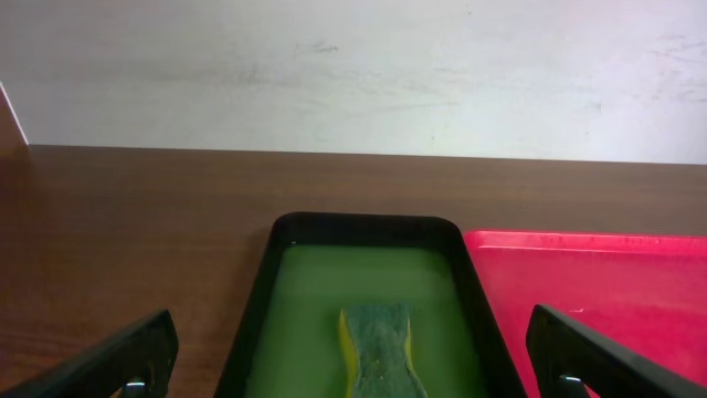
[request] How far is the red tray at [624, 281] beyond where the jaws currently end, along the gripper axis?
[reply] 21.9 cm
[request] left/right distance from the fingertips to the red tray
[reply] Right: 27.6 cm
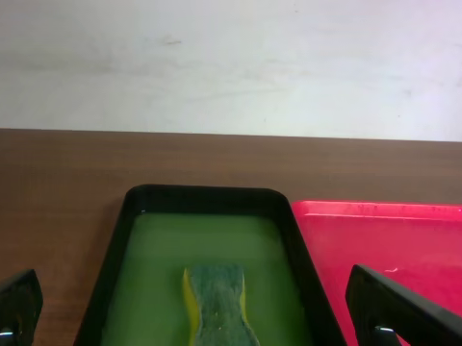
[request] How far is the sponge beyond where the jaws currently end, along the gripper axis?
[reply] 12.8 cm
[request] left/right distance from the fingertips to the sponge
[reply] Right: 1.5 cm
